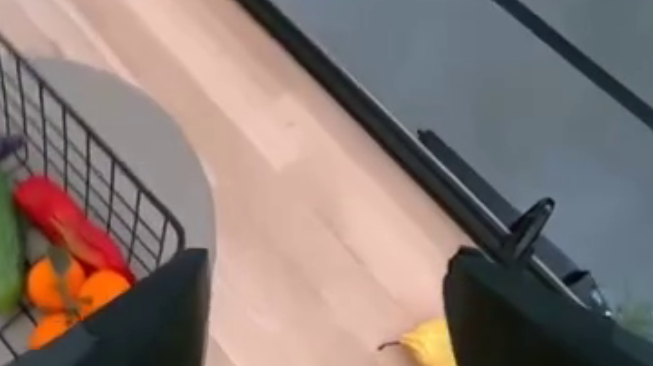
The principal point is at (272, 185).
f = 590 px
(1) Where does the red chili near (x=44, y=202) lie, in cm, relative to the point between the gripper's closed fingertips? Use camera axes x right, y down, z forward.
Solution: (-19.8, -0.3, 37.1)
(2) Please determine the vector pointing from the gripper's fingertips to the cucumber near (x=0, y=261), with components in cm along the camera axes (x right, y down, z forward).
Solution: (-21.9, 4.2, 33.8)
